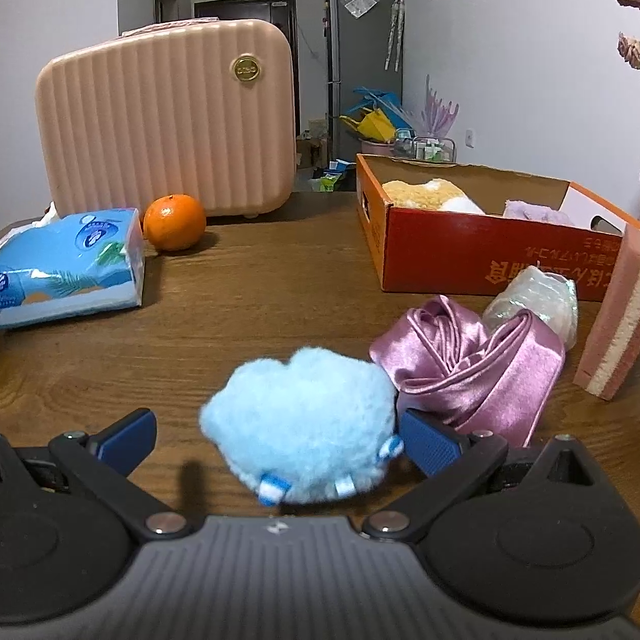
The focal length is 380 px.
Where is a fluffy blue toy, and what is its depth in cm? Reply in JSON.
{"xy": [301, 425], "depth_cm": 14.3}
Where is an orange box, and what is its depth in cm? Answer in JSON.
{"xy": [486, 251], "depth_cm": 26.1}
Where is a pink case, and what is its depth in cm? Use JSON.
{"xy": [169, 119], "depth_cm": 36.0}
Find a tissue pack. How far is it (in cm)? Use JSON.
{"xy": [61, 266], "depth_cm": 25.3}
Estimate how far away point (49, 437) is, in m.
0.180
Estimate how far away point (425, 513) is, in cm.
6.2
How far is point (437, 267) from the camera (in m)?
0.276
